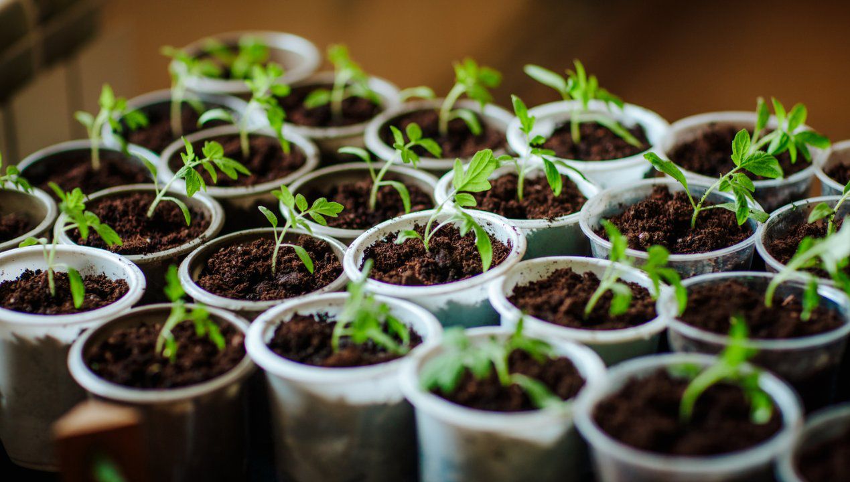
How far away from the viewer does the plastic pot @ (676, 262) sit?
49.4 cm
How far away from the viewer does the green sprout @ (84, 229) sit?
47.6 cm
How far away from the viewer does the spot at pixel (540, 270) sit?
49.3 cm
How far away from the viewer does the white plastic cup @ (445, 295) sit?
47.8 cm
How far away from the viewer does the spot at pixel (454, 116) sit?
67.0 cm
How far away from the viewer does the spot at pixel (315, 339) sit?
45.2 cm
